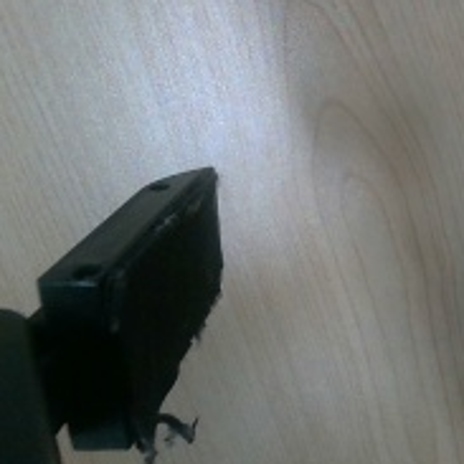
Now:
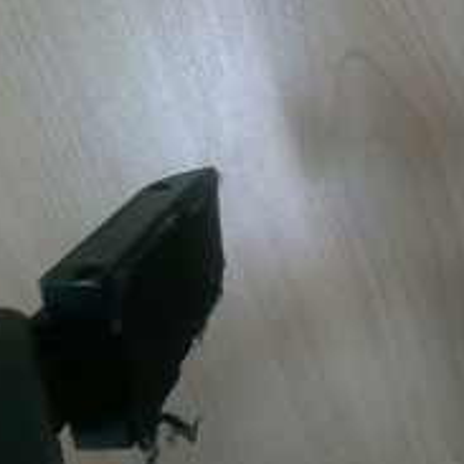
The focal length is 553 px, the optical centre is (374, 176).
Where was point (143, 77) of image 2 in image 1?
[129, 89]
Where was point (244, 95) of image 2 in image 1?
[226, 106]
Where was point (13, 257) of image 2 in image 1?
[5, 261]
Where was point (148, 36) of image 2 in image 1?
[134, 51]
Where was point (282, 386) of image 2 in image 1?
[264, 385]
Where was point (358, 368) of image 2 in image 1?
[337, 367]
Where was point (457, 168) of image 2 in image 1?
[429, 176]
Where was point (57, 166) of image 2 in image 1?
[47, 174]
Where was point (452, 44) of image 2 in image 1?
[422, 58]
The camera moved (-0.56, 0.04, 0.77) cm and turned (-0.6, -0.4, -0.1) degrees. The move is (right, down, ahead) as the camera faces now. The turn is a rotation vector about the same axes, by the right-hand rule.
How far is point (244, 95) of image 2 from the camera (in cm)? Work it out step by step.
In image 1: (226, 106)
Lens distortion: small
Corrected for the turn = (226, 106) rotated by (0.6, 0.4, 0.1) degrees = (230, 100)
Shift in x = 230 - 244 = -14 px
Pixels from centre = 230 - 374 = -144 px
Depth = (focal length * move right - pixels from centre * move ahead) / shift = (553 * (-0.56) - (-144) * 0.77) / (-14) = (-309.68 - (-110.88)) / (-14) = -198.8 / (-14) = 14.2 cm
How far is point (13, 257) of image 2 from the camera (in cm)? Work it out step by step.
In image 1: (5, 261)
Lens distortion: small
Corrected for the turn = (5, 261) rotated by (0.6, 0.4, 0.1) degrees = (11, 254)
Shift in y = 254 - 257 = -3 px, too small to triangulate
Estimated depth ~ 15.3 cm
